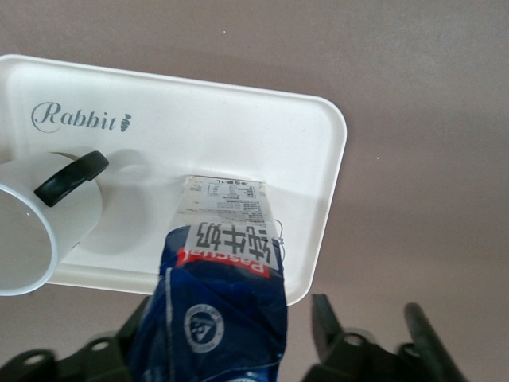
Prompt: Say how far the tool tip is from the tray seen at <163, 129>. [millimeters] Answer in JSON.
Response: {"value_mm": 174}

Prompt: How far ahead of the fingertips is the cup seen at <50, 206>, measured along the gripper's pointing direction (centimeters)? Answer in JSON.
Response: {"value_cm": 5.9}

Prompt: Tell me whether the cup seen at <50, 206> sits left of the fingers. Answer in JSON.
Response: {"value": true}

